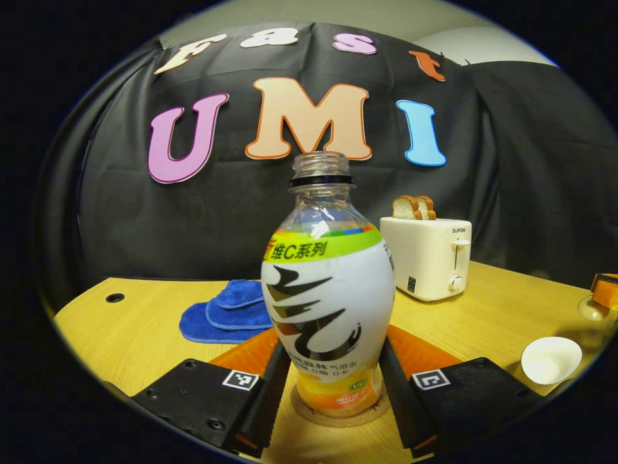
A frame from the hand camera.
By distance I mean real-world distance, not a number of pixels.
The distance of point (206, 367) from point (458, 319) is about 0.29 m.
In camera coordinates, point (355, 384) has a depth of 0.09 m.
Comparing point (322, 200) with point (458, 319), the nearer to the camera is point (322, 200).
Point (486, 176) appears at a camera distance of 0.54 m.
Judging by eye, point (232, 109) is 0.40 m from the camera.
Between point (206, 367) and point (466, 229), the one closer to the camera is point (206, 367).
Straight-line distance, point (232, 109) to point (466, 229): 0.57 m.
